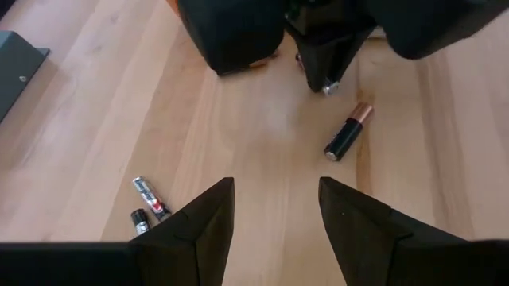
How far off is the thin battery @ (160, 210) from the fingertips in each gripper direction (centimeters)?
8.2cm left, 5.4cm down, 6.6cm forward.
